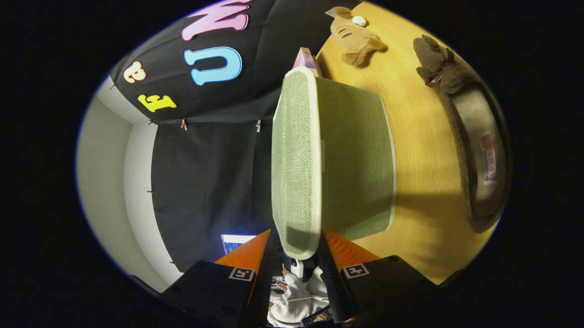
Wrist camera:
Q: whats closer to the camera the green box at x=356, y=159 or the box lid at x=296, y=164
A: The box lid
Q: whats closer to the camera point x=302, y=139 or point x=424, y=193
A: Point x=302, y=139
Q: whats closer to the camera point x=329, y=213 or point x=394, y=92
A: Point x=329, y=213
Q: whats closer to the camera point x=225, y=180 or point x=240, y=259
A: Point x=240, y=259
